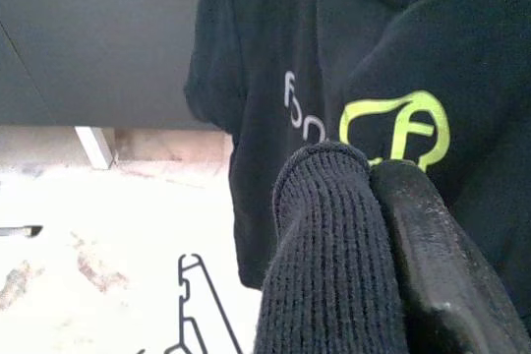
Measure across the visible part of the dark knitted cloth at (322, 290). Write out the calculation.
Physical size ~ 2.0 cm
Opposite edges: (264, 284), (398, 298)
Size in pixels = sqrt((398 - 264)**2 + (298 - 284)**2) = 135 px
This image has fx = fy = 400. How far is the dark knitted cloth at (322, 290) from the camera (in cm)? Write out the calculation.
Depth = focal length * physical size / size in pixels = 400 * 2.0 / 135 = 5.9 cm
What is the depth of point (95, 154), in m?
0.973
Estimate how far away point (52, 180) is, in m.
0.989
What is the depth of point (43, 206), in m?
0.939
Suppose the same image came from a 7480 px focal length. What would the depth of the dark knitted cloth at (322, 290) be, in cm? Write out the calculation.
Depth = focal length * physical size / size in pixels = 7480 * 2.0 / 135 = 110.8 cm
